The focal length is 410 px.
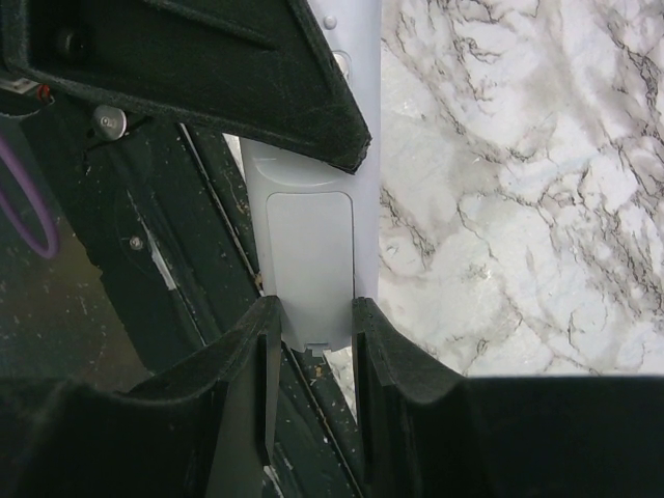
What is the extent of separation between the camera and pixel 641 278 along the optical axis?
310 mm

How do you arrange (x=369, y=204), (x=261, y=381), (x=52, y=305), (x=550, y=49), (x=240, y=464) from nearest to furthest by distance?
(x=240, y=464) < (x=261, y=381) < (x=369, y=204) < (x=550, y=49) < (x=52, y=305)

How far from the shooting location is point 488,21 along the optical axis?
0.973 feet

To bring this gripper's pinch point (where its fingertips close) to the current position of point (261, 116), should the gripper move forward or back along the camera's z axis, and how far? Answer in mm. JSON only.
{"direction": "back", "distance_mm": 44}

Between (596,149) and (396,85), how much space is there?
0.156m

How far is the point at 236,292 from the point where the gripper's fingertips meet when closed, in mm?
213

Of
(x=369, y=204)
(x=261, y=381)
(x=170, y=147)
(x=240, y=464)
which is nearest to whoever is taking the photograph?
(x=240, y=464)

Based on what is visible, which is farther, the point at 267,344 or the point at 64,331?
the point at 64,331

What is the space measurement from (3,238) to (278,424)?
0.295 meters

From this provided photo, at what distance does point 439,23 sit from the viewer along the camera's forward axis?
0.300 meters

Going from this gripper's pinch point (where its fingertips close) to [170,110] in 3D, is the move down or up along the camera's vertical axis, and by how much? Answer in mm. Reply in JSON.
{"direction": "up", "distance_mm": 53}

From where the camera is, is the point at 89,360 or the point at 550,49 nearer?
the point at 550,49

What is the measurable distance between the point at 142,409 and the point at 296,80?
8.4 cm

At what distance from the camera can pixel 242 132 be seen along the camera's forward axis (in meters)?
0.105

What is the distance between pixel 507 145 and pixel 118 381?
0.386 m

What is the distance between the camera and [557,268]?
316mm

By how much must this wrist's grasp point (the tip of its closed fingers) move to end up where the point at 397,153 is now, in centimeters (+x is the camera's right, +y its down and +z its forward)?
(5.5, -9.6, 16.7)

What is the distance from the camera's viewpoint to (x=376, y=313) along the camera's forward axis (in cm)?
11.8

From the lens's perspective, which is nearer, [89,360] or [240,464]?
[240,464]

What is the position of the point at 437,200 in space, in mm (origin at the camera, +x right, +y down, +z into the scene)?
(80, -39, 318)

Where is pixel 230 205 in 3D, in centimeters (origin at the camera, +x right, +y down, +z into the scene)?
(-8.7, -3.8, 34.1)

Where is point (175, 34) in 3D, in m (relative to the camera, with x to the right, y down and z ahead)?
(-0.037, -0.050, 0.094)

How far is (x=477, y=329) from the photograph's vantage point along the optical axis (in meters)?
0.328

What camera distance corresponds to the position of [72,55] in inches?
3.51

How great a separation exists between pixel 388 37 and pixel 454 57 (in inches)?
2.05

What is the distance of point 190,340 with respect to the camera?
0.353 meters

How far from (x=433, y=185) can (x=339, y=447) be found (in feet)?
0.784
